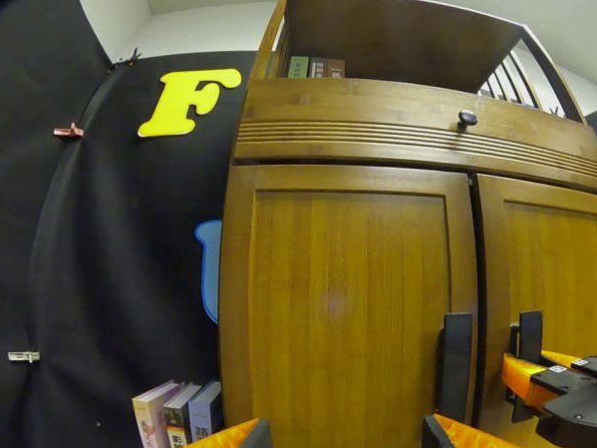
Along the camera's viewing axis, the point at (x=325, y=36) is 0.690 m out.
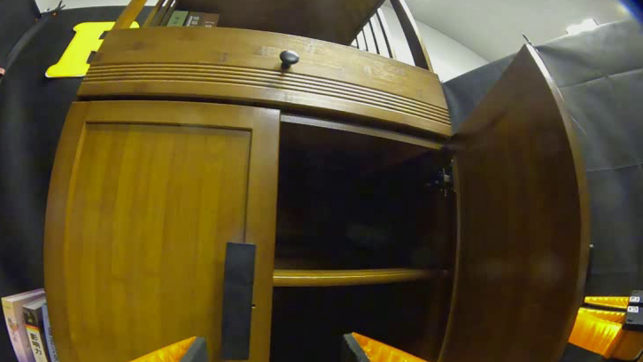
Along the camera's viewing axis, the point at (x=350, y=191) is 0.715 m out.
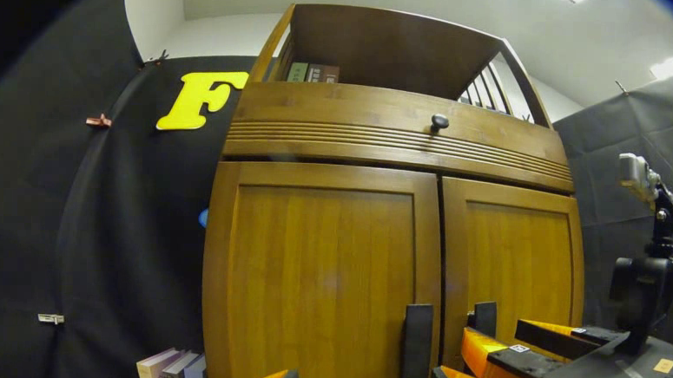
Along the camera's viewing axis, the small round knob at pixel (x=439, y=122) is 0.363 m out.
